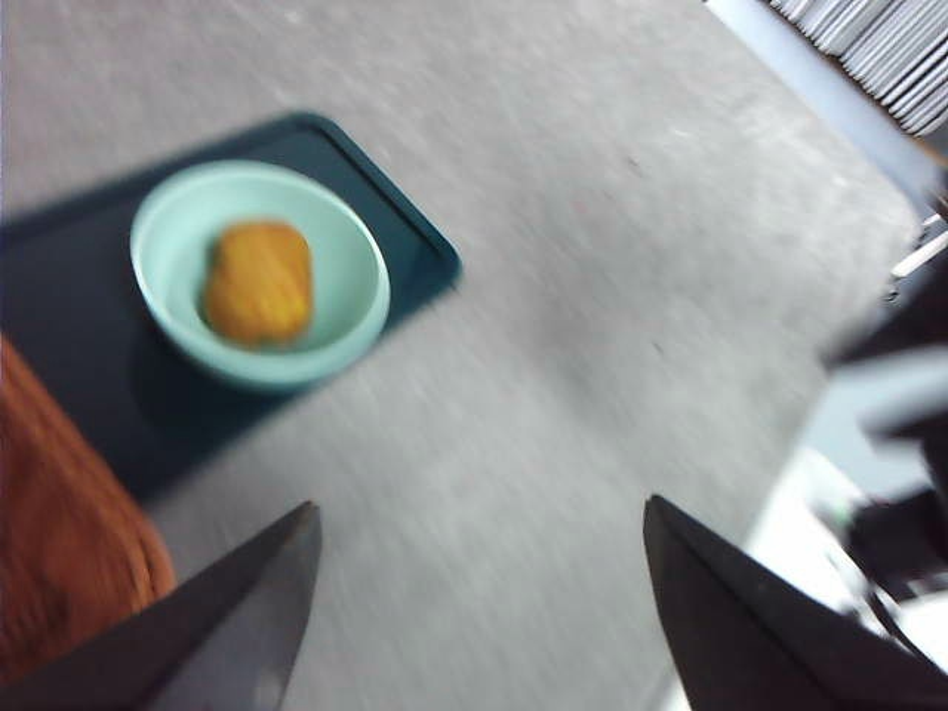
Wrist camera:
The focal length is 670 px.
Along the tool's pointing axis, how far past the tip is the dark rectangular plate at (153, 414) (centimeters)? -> 19.8 cm
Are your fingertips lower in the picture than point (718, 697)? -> nope
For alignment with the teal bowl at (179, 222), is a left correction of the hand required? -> yep
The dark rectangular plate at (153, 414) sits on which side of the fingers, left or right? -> left
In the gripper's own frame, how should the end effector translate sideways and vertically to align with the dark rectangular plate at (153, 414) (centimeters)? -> left by 16.5 cm and down by 7.3 cm
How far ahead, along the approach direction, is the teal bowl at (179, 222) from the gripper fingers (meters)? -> 0.249 m
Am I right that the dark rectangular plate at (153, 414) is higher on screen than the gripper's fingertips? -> yep
